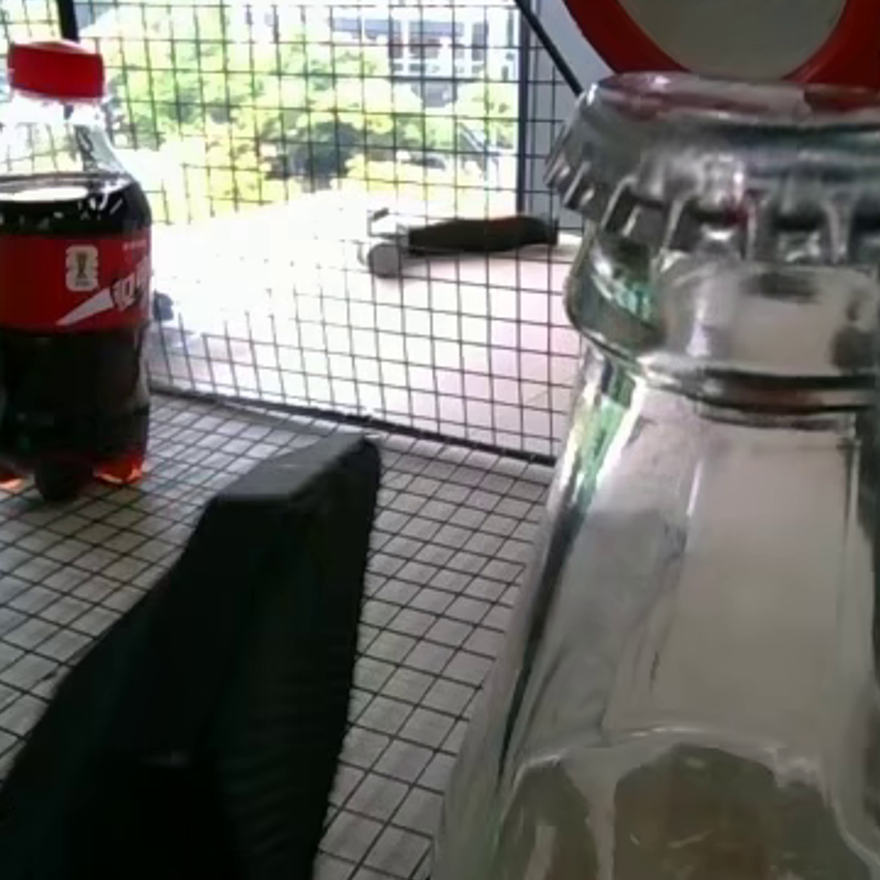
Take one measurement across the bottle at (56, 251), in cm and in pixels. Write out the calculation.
Physical size ≈ 15.8 cm
Opposite edges: (56, 42), (56, 499)
Apparent size = 499 - 42 = 457 px
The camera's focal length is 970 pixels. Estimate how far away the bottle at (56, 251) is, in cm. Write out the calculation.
Depth = focal length * physical size / apparent size = 970 * 15.8 / 457 = 33.5 cm
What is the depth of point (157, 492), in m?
0.359
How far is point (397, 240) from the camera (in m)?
0.667
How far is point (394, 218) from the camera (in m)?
0.709
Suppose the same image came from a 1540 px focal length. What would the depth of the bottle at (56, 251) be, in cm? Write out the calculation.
Depth = focal length * physical size / apparent size = 1540 * 15.8 / 457 = 53.2 cm
